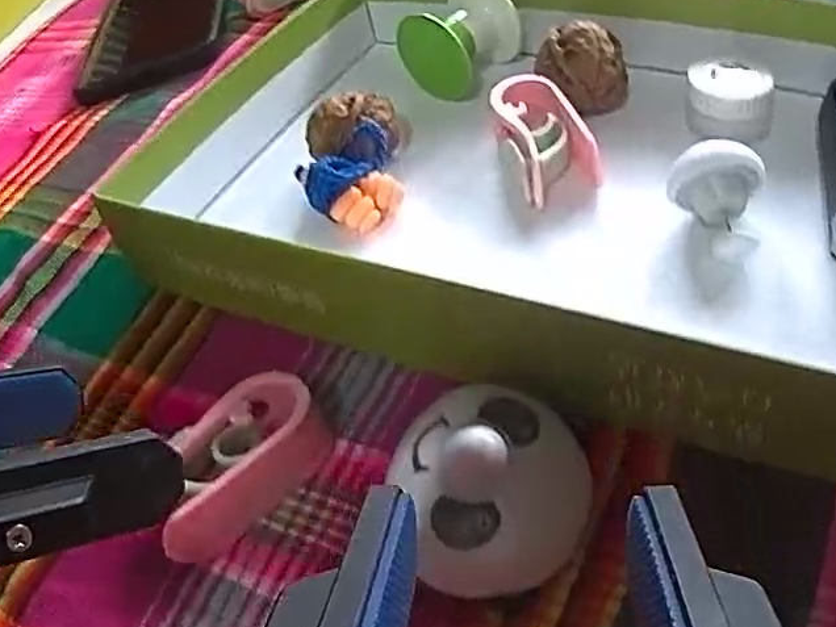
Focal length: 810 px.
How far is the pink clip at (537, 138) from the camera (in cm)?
23.6
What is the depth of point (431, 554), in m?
0.146
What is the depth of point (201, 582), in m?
0.163
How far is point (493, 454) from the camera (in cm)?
14.8
